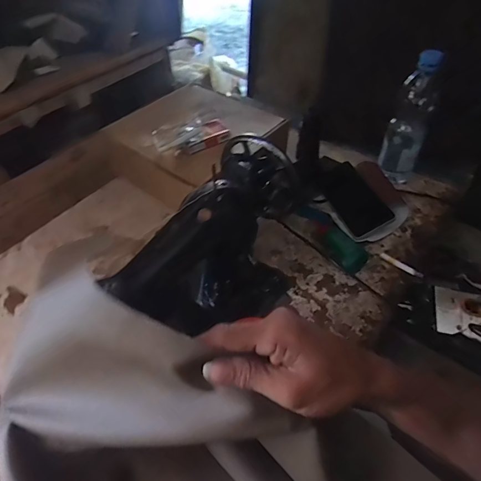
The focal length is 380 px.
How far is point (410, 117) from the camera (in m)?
0.659
